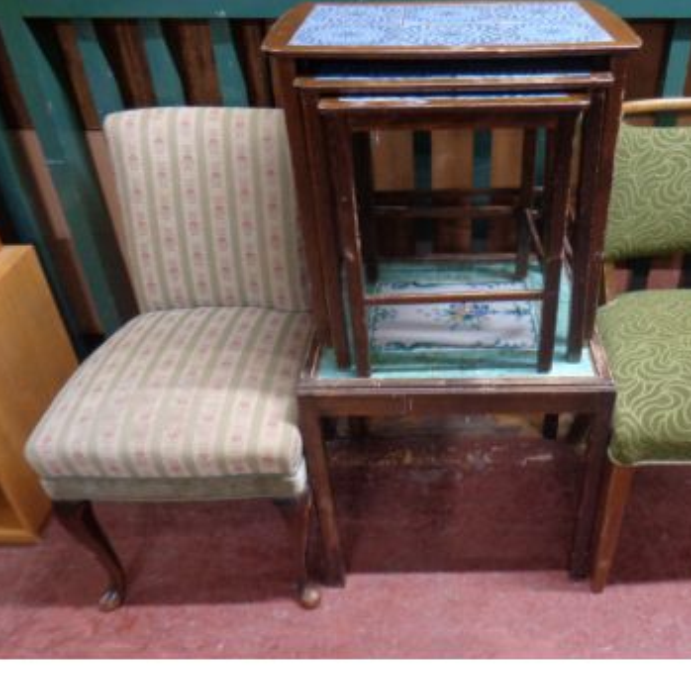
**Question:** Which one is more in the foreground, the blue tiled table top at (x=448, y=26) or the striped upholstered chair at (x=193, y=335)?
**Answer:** the blue tiled table top

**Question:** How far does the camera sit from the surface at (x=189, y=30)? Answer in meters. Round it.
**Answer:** 1.5 m

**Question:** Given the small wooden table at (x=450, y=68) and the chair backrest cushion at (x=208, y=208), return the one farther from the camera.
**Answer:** the chair backrest cushion

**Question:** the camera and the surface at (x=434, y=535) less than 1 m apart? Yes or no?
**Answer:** no

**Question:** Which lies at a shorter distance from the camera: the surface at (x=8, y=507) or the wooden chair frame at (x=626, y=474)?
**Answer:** the wooden chair frame at (x=626, y=474)

